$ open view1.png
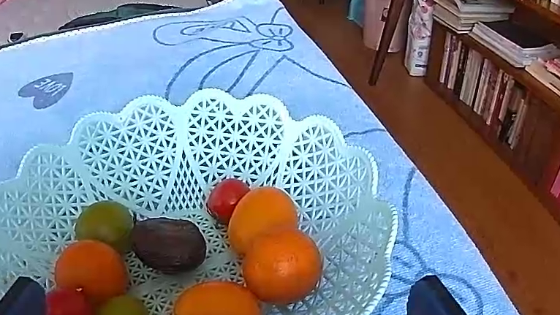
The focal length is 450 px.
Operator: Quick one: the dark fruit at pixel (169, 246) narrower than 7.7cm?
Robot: Yes
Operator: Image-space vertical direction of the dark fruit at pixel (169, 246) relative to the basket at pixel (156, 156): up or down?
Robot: down
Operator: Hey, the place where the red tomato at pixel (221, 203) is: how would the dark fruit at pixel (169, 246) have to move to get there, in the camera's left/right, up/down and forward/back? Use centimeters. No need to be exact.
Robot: 3 to the right, then 2 up, then 3 forward
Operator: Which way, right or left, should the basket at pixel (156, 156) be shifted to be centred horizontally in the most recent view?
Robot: right
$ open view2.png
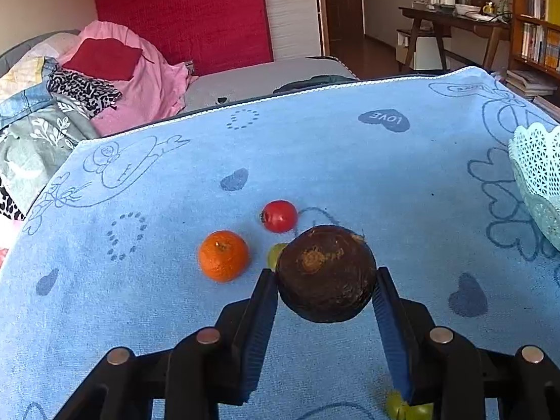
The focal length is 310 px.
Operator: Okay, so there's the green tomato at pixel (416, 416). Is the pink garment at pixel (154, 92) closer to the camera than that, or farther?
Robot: farther
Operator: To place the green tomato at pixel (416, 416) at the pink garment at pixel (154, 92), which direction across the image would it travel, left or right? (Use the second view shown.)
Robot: left
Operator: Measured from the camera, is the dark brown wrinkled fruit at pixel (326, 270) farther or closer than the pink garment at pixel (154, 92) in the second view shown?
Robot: closer
